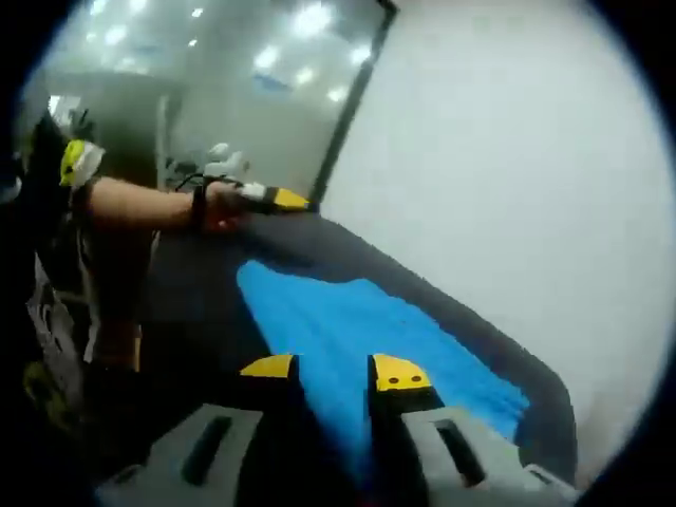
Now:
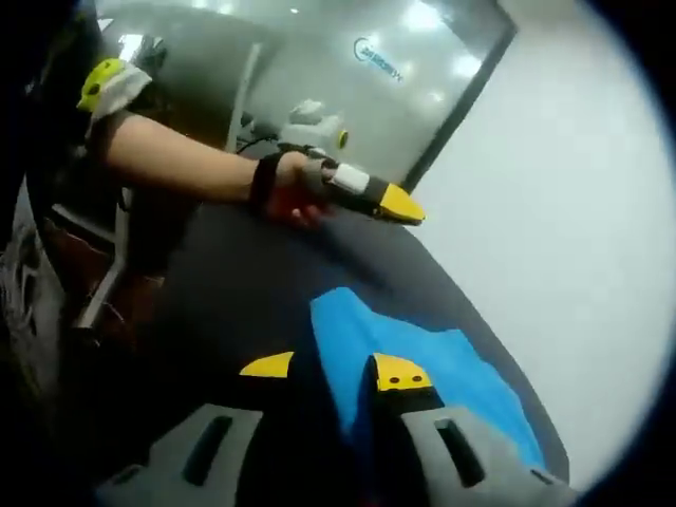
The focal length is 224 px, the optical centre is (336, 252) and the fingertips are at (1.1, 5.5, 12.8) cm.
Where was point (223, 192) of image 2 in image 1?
[174, 221]
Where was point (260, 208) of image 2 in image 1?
[200, 227]
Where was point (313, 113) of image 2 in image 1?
[222, 153]
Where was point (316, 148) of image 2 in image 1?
[228, 176]
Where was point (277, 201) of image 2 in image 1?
[208, 218]
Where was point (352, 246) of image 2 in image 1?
[271, 238]
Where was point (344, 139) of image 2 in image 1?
[247, 165]
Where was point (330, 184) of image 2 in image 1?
[241, 198]
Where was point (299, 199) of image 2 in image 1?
[223, 213]
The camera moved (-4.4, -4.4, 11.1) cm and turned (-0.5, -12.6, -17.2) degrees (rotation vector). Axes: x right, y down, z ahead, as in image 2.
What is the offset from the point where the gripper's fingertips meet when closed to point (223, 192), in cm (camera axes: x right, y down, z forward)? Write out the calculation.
Same point in image 1: (174, 221)
Lens distortion: too large to triangulate
Estimated depth ≈ 22.0 cm
Right of the camera ≈ -12.5 cm
Down from the camera ≈ -6.7 cm
Offset = (right, down, depth) - fingertips = (-12.5, -6.7, 22.0) - (1.1, 5.5, 12.8) = (-13.6, -12.2, 9.2) cm
Is that point where the fingertips would close? no
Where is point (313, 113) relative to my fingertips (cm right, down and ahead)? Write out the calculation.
Same point in image 1: (222, 153)
Lens distortion: too large to triangulate
Estimated depth ≈ 22.1 cm
Right of the camera ≈ -2.7 cm
Down from the camera ≈ -16.0 cm
Offset = (right, down, depth) - fingertips = (-2.7, -16.0, 22.1) - (1.1, 5.5, 12.8) = (-3.8, -21.5, 9.3) cm
Is that point where the fingertips would close? no
